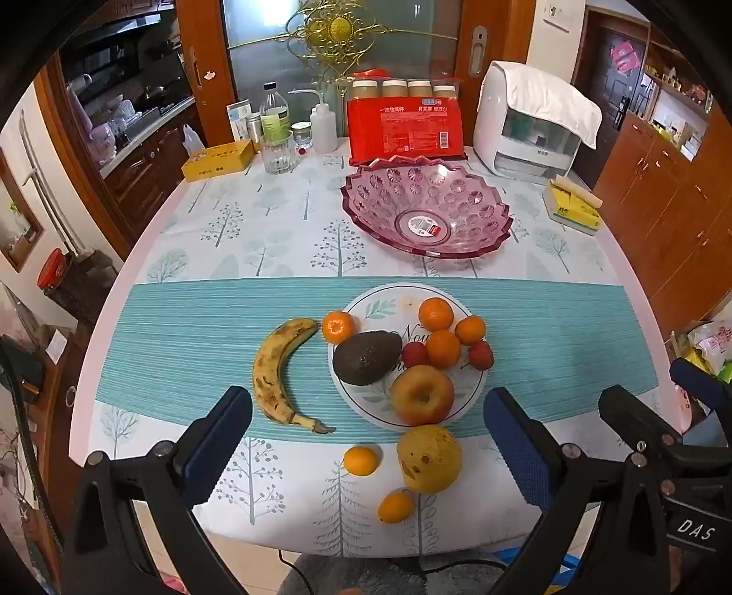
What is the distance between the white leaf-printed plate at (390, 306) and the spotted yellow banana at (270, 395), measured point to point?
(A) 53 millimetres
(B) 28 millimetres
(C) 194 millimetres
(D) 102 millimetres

C

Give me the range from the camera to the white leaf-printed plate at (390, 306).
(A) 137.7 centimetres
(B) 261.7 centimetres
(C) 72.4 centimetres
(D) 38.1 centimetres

D

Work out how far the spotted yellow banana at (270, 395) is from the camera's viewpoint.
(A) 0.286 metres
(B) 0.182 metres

A

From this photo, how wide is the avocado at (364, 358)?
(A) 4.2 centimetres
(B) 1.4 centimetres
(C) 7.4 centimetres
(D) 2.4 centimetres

C

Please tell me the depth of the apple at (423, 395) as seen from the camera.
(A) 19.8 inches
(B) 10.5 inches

B

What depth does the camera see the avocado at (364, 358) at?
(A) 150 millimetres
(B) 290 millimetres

B

